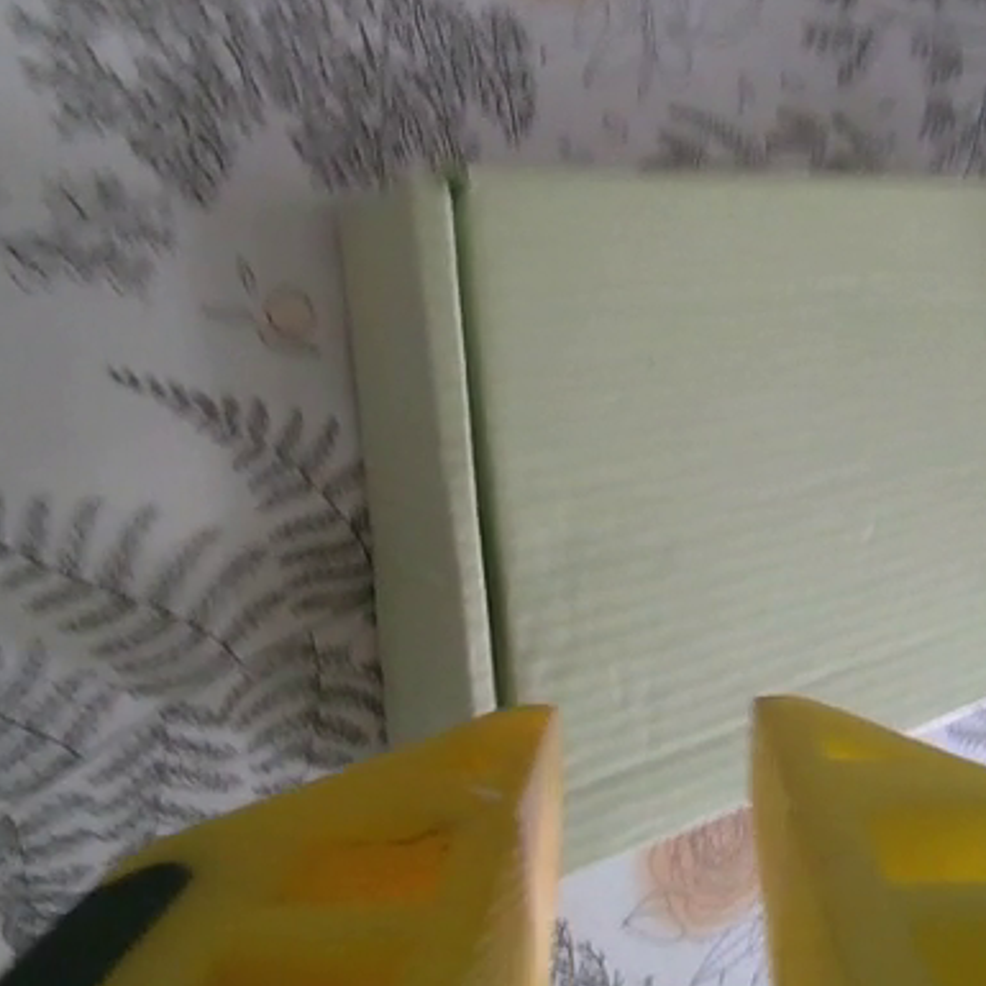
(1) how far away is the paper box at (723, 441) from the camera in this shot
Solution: I'd estimate 6 inches.
